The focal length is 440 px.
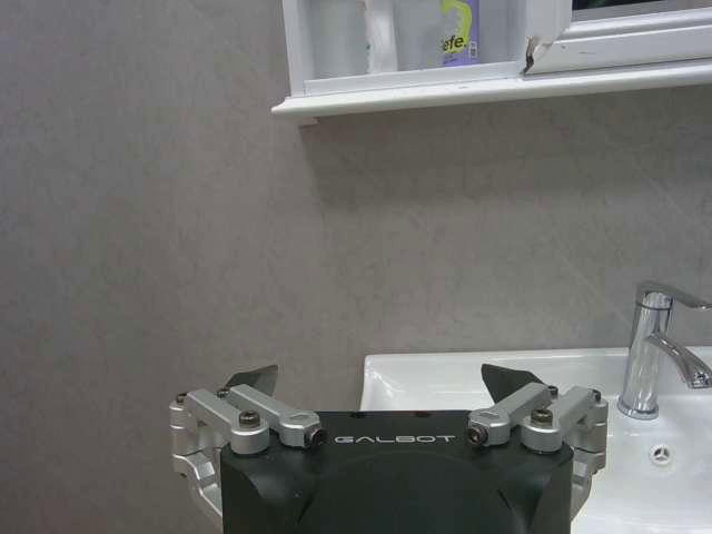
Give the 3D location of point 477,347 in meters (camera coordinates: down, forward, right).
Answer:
(0.121, 0.702, 0.192)

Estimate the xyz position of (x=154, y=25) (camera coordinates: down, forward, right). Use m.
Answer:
(-0.363, 0.636, -0.299)

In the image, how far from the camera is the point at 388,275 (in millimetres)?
689

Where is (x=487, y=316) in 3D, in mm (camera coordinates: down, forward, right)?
(69, 689, 204)

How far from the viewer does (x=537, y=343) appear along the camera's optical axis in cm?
69.1

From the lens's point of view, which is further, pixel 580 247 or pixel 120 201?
pixel 120 201

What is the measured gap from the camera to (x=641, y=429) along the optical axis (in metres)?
0.595

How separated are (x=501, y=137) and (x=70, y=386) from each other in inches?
34.04

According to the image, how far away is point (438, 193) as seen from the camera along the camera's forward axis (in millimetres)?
650

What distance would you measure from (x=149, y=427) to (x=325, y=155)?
0.599 metres

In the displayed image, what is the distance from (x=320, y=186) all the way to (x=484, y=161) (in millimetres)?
243

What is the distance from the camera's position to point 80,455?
2.786 feet

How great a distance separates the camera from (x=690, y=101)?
0.587 m

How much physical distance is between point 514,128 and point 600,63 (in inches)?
5.60

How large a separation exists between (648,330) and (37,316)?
98.3cm

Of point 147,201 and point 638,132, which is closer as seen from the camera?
point 638,132

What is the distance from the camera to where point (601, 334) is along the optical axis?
2.222 feet

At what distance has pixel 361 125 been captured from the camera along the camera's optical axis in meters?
0.638

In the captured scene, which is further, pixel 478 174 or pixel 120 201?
pixel 120 201

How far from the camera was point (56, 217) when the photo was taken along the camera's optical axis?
0.728 m

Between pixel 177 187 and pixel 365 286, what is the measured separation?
0.337m
